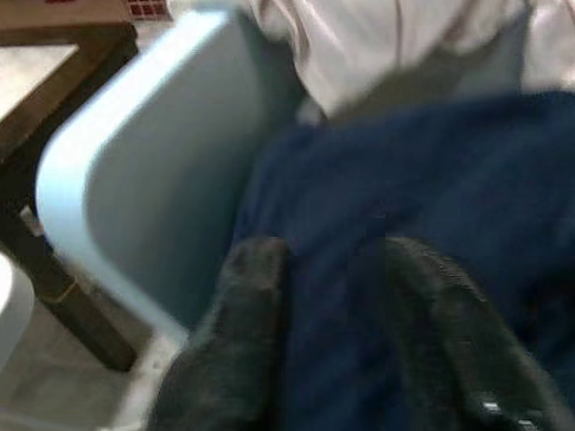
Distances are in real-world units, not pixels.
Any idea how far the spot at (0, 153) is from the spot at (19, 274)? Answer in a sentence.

The estimated distance from the spot at (19, 274) to the spot at (0, 153) is 19.3 centimeters.

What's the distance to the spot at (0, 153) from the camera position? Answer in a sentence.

In this image, the depth of the spot at (0, 153) is roughly 57.2 centimeters.

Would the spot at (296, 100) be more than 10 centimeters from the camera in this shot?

Yes

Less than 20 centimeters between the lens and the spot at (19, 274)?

No

